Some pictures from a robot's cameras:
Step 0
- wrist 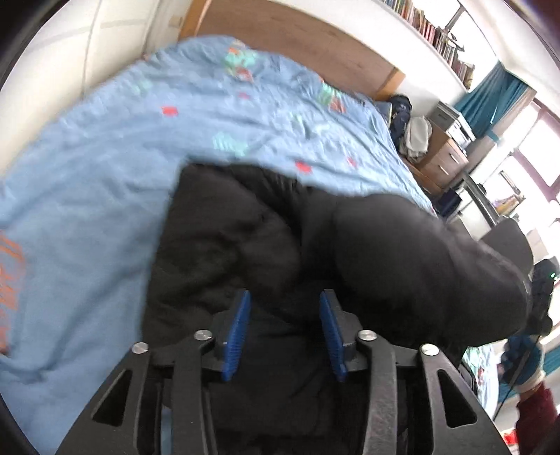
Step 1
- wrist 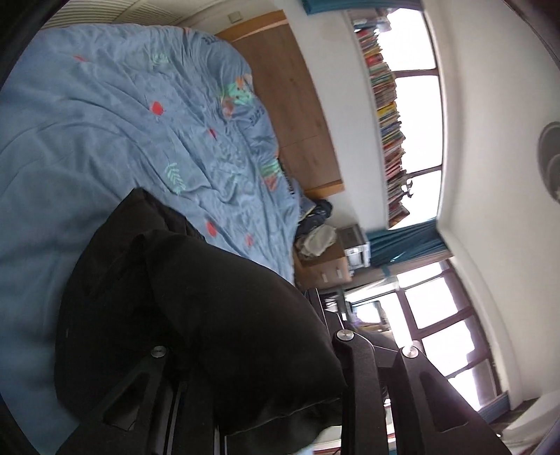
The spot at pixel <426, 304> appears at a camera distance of 198.3 centimetres.
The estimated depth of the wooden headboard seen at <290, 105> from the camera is 124.3 centimetres.
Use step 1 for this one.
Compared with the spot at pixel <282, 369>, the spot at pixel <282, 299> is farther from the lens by 2.4 centimetres.
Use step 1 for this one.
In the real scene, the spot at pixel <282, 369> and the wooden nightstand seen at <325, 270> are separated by 195.5 centimetres, point to point.
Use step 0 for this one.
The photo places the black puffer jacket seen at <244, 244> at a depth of 19.1 centimetres.
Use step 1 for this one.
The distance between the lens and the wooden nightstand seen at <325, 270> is 196.1 centimetres.
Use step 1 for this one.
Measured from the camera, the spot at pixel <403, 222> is 215.8 centimetres away.
